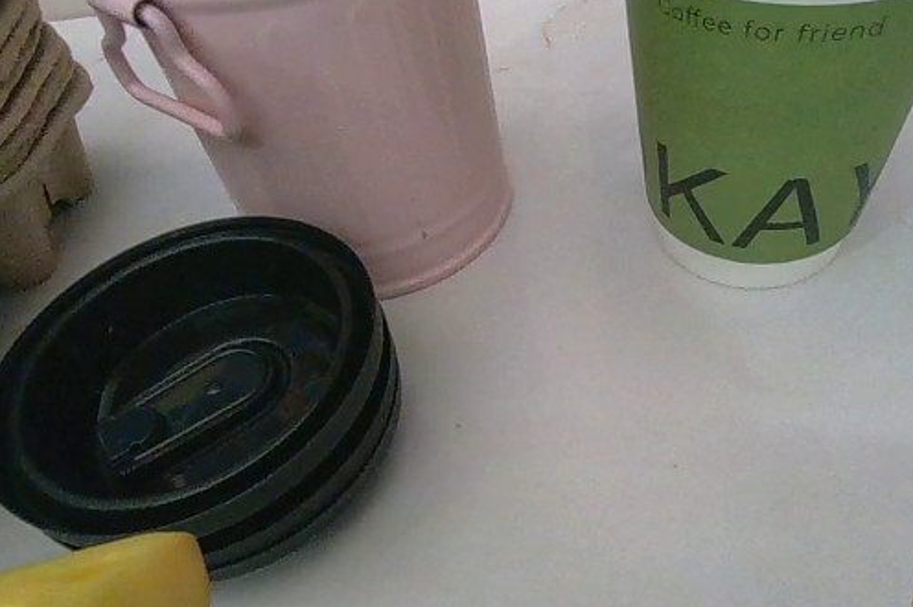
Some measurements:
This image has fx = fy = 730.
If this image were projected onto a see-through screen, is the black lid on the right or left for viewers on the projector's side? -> left
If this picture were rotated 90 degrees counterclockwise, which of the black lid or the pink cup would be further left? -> the pink cup
